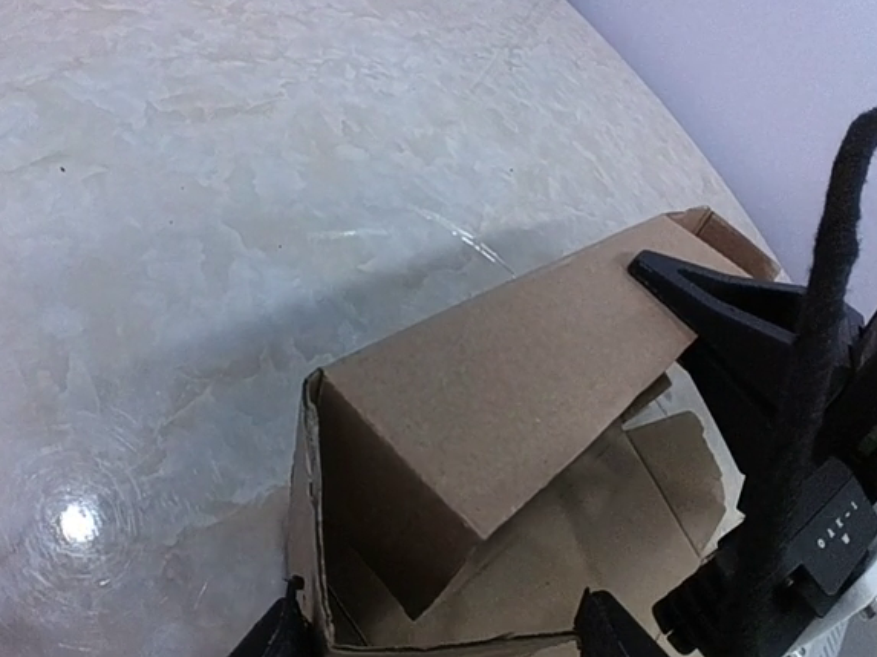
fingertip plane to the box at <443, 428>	0.03 m
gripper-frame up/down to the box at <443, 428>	Up 0.03 m
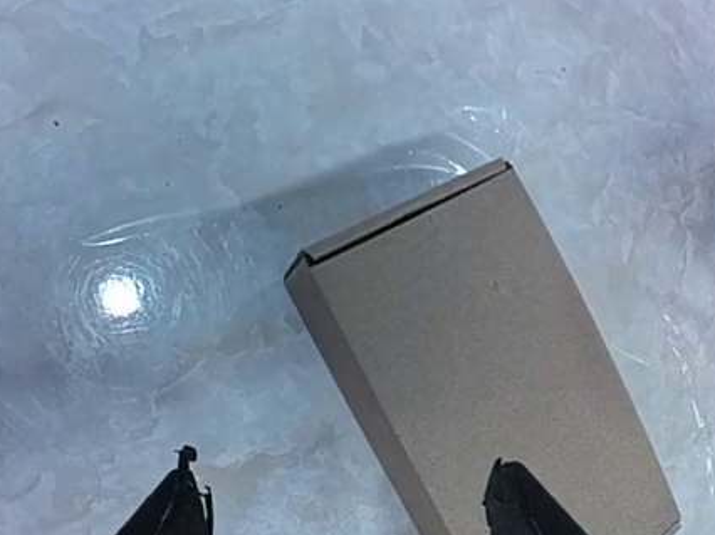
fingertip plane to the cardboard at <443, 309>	0.10 m
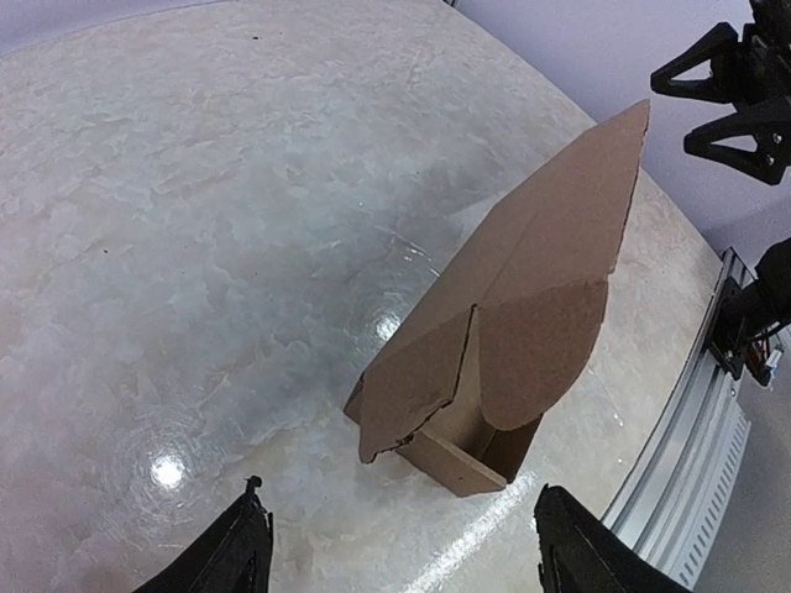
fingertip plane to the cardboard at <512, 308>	0.05 m
